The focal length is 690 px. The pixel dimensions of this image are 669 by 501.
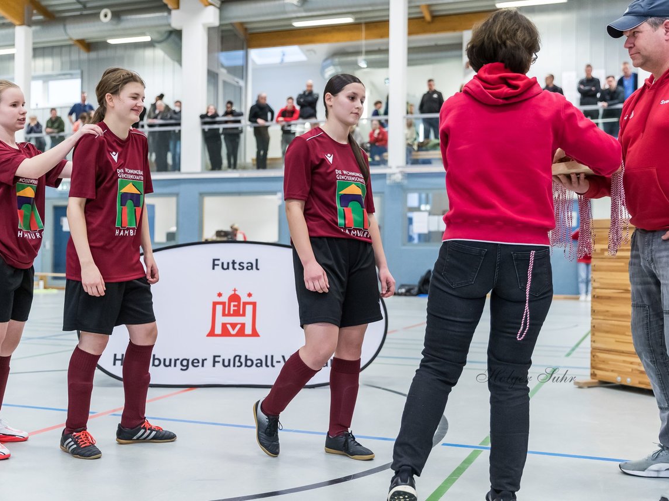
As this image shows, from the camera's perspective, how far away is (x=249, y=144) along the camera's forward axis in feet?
58.4

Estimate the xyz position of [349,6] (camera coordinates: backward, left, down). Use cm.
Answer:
(-1740, -39, -618)

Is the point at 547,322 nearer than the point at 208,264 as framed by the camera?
No

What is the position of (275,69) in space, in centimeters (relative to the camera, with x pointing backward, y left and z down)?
(-2327, 200, -612)

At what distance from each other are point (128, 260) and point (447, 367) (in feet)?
5.19

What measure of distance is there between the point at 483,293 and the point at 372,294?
0.93 meters

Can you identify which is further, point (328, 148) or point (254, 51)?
point (254, 51)

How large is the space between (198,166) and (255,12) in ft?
14.4

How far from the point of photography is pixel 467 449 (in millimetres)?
3078

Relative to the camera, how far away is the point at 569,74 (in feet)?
58.8

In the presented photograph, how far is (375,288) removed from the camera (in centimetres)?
305

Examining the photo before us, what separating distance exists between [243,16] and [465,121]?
17749 millimetres

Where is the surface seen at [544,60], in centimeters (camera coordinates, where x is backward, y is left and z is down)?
(-1835, -561, -509)

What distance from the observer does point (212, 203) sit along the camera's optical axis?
872 inches

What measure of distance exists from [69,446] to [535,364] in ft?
12.7

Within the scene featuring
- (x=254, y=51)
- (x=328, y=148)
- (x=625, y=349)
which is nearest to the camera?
(x=328, y=148)

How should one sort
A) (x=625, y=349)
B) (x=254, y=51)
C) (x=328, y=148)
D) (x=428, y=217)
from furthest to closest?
(x=254, y=51) → (x=428, y=217) → (x=625, y=349) → (x=328, y=148)

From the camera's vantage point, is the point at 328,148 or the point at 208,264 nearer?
the point at 328,148

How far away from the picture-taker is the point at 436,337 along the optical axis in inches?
85.4

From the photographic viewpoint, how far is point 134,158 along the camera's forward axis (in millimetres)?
3125

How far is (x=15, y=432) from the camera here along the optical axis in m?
3.17

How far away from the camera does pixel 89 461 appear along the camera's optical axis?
287 centimetres

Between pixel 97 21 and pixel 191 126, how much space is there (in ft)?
14.3
